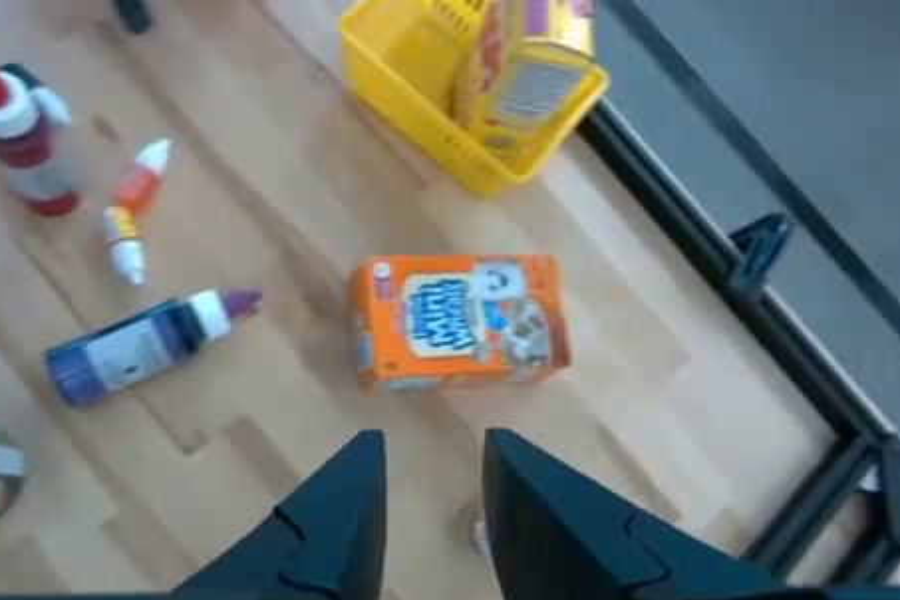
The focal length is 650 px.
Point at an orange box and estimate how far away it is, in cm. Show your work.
Pixel: (457, 314)
Edges: (355, 324), (563, 318)
Size in pixels = sqrt((563 - 355)^2 + (324 - 318)^2) = 208 px
Real size: about 12.6 cm
Distance = focal length * real size / size in pixels = 650 * 12.6 / 208 = 39.4 cm
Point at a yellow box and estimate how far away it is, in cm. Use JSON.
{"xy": [529, 62], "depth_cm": 34.1}
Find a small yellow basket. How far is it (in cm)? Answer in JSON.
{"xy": [410, 38], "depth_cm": 46.3}
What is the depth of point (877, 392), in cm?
151.5
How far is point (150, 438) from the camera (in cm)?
36.8
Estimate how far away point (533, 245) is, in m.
0.451
